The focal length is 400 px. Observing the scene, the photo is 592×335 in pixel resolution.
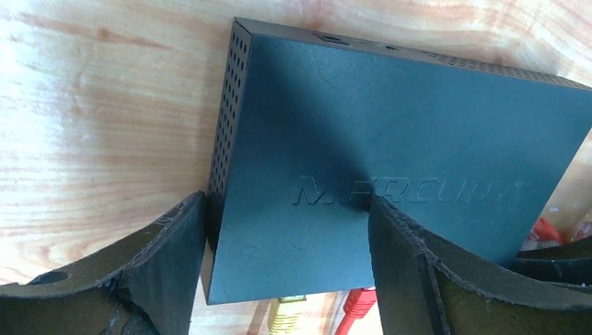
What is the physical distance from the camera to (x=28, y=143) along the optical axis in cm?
12.0

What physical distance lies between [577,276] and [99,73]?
249mm

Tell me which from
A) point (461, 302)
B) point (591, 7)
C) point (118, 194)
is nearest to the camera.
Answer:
point (461, 302)

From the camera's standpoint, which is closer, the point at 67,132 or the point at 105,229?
the point at 67,132

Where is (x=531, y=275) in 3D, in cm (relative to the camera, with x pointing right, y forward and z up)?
(12.7, 21.6, -5.8)

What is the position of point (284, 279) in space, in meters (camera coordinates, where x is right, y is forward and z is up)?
(-0.004, 0.150, -0.042)

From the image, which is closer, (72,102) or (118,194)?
(72,102)

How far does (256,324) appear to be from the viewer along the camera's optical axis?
200mm

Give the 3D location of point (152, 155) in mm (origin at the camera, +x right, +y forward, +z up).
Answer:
(-50, 136, 4)

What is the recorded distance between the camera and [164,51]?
0.121 m

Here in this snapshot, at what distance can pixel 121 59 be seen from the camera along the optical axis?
0.386 feet

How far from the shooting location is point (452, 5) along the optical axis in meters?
0.148

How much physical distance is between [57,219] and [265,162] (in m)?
0.077

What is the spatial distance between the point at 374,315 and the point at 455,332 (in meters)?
0.170

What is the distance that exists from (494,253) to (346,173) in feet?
0.336

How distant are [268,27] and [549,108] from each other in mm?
116

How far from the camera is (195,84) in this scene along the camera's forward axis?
130 millimetres

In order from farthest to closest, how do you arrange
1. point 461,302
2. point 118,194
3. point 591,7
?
point 591,7
point 118,194
point 461,302

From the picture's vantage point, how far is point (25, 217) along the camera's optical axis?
5.18 inches

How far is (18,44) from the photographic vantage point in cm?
10.7

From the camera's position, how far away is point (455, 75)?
132 millimetres

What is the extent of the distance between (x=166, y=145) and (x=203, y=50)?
3.6 cm
